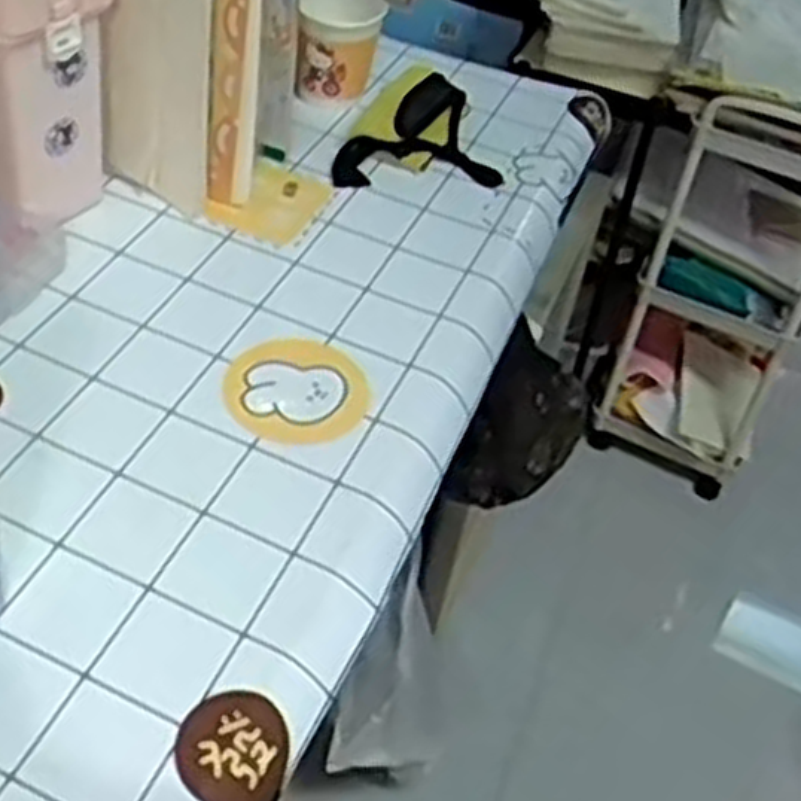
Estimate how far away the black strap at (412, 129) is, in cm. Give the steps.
Opposite edges: (329, 174), (501, 174)
Real size ~ 12.1 cm
Apparent size = 501 - 329 = 172 px
Focal length ~ 1100 px
Distance from the camera = focal length * real size / apparent size = 1100 * 12.1 / 172 = 77.4 cm
